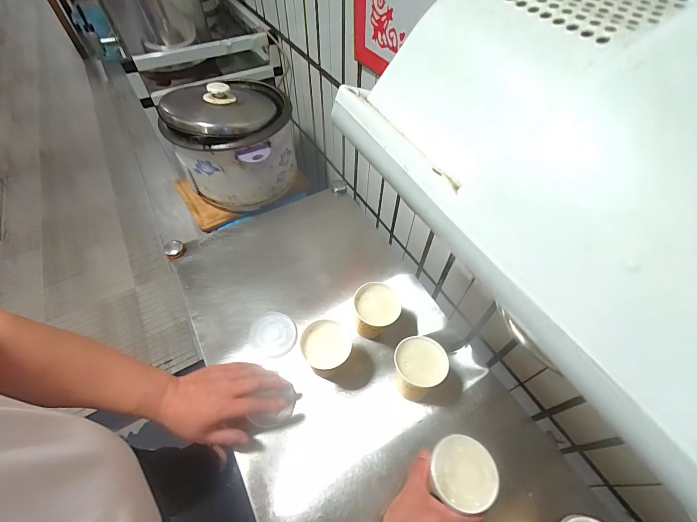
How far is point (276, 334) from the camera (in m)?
0.570
